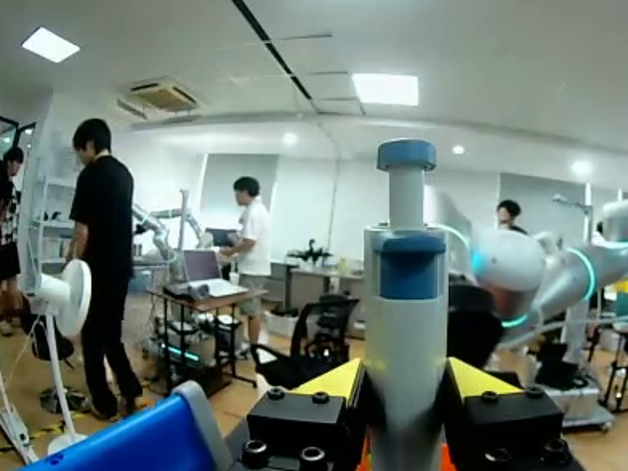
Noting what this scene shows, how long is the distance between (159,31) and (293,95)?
1678mm

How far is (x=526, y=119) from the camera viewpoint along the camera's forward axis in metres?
2.972

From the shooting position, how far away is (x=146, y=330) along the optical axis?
322.8 cm

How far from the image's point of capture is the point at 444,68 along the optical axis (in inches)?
94.74

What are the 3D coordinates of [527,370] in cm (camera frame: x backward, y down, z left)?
(-209.7, 108.0, -158.8)

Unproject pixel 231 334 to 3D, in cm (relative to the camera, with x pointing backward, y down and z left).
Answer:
(-251.7, 74.4, 66.5)

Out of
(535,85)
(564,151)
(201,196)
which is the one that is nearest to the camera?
(535,85)

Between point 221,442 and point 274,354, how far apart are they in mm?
1602

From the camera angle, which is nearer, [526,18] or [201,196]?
[526,18]

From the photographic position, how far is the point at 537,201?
14.818ft

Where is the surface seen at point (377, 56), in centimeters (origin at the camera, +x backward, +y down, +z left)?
(-246.4, -145.3, -44.2)

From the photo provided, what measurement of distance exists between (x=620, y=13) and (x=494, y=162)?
11.375ft

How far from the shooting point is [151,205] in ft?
17.239

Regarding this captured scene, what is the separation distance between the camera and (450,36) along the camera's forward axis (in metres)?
1.942

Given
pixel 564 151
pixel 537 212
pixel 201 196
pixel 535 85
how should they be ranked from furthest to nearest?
pixel 201 196
pixel 537 212
pixel 564 151
pixel 535 85

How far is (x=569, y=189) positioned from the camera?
14.365ft

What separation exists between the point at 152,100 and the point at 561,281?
4.416m

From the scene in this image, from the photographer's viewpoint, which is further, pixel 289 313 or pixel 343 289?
pixel 343 289

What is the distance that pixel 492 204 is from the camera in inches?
185.80

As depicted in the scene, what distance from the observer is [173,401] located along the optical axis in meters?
0.226

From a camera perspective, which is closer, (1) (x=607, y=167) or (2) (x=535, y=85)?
(2) (x=535, y=85)

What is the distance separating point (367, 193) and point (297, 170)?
49.97 inches

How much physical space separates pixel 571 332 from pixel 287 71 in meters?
3.239
